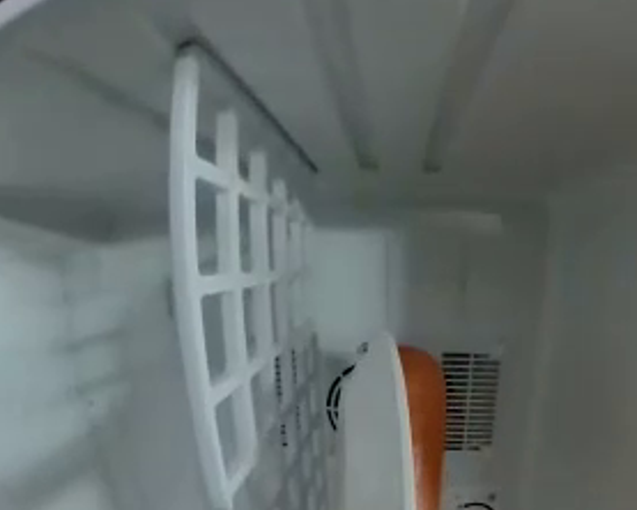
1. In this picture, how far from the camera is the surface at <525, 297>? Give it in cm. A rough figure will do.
Roughly 27 cm.
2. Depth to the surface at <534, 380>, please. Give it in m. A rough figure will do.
Roughly 0.26 m.
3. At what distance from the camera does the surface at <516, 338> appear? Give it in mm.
Roughly 272 mm.
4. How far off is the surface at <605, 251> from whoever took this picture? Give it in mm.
Roughly 207 mm.
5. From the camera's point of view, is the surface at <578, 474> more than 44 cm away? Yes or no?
No.
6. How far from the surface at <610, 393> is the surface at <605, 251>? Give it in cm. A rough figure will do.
Roughly 11 cm.
